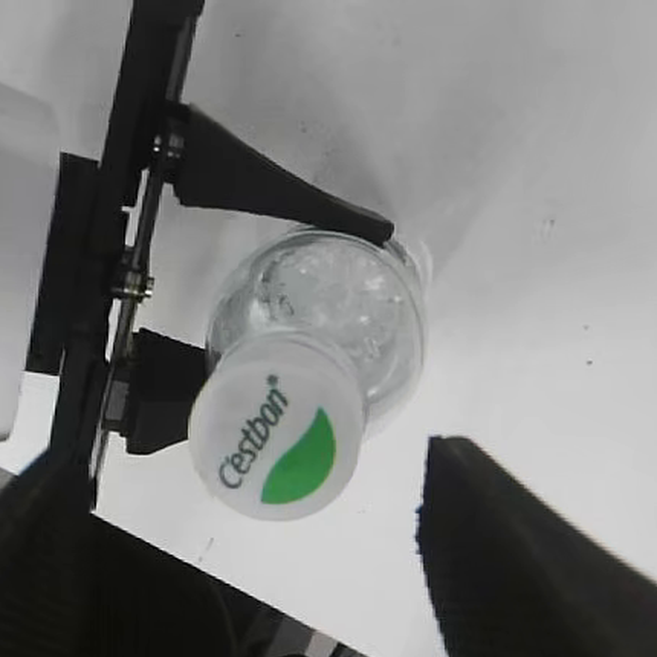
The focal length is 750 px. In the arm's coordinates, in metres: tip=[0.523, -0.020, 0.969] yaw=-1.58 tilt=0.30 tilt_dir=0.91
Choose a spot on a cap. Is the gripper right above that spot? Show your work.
Cap: at (277, 427)
Going straight down, the gripper lands at: (278, 458)
Gap right in the picture: about 0.000 m
Gap up in the picture: about 0.005 m
Picture right, in the arm's axes = (cos(yaw), sin(yaw)) = (cos(-1.58), sin(-1.58)) = (-0.009, -1.000)
Picture up, in the arm's axes = (-sin(yaw), cos(yaw)) = (1.000, -0.009)
Move = gap right * picture right + gap up * picture up = 0.000 * (-0.009, -1.000) + 0.005 * (1.000, -0.009) = (0.005, 0.000) m
Target = tip + move = (0.523, -0.020) + (0.005, 0.000) = (0.528, -0.020) m
Length of the move = sqrt(0.005^2 + 0.000^2) = 0.005 m
Lined up (within 0.02 m)? 0.005 < 0.02, so yes
